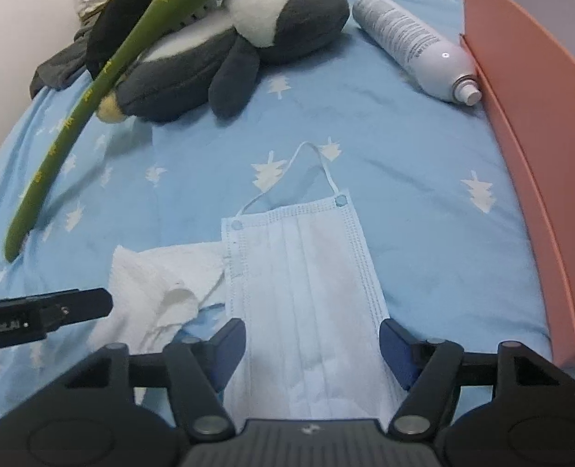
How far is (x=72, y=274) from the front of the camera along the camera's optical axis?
11.17 inches

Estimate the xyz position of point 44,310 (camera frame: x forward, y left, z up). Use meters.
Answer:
(0.152, 0.136, -0.041)

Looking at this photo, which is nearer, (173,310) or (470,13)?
(173,310)

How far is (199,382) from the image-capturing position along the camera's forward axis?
0.237ft

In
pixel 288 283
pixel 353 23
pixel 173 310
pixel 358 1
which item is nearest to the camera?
pixel 173 310

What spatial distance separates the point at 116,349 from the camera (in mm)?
83

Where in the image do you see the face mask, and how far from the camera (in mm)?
(307, 281), 213 mm

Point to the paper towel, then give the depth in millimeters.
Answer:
(159,285), 189 millimeters

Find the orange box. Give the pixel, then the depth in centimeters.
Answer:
(561, 188), 13.9 centimeters

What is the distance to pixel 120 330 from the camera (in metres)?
0.20

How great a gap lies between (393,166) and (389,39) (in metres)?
0.17

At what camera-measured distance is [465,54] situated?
249 mm

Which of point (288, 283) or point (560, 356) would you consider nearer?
point (560, 356)

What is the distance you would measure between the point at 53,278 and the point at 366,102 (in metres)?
0.36

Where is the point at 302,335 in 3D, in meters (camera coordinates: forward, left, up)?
(0.193, -0.008, -0.059)

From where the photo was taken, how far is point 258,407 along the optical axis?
0.17m

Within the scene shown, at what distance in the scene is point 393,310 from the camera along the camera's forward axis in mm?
187

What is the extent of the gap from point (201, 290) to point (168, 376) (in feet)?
0.47

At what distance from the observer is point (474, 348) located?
0.528 feet

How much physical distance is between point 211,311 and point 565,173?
22.3cm
